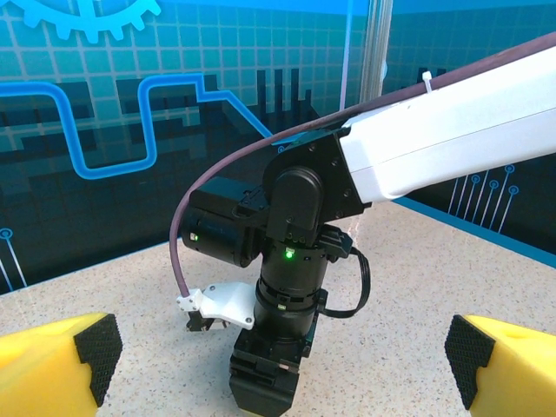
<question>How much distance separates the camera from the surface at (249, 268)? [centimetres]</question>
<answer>57.0 cm</answer>
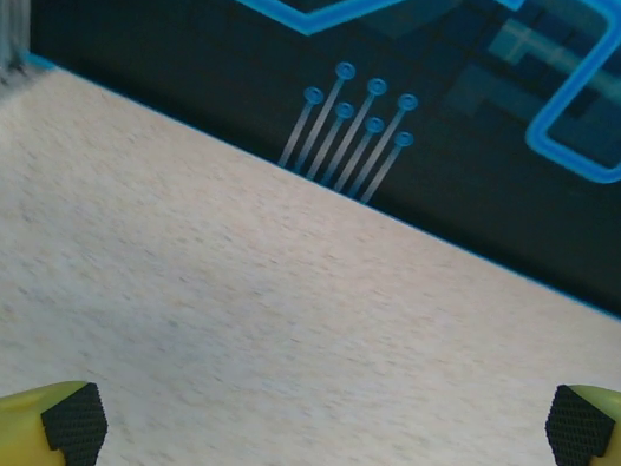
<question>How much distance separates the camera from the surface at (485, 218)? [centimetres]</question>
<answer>57.2 cm</answer>
